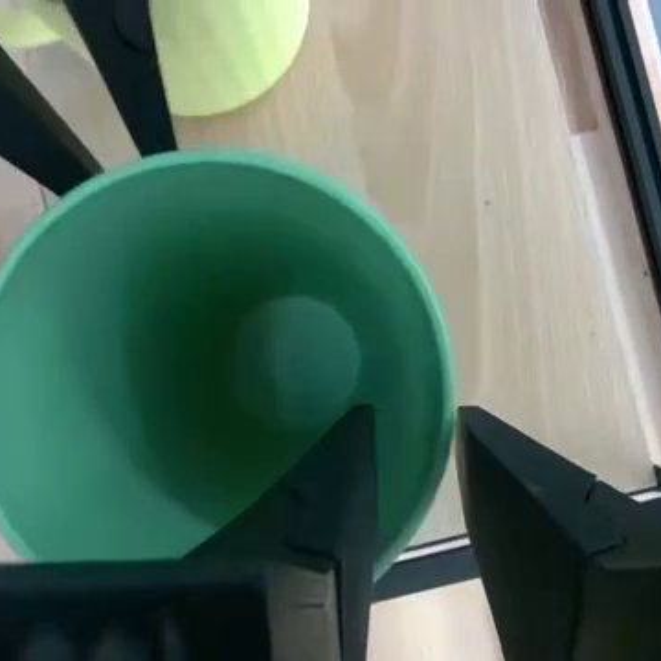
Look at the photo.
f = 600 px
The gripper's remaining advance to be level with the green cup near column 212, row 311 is 3.0 inches.
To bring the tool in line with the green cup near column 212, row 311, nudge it left.
